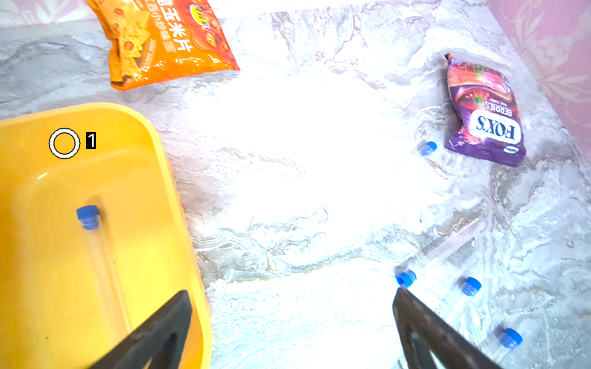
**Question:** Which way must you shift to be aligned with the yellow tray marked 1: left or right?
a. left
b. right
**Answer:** a. left

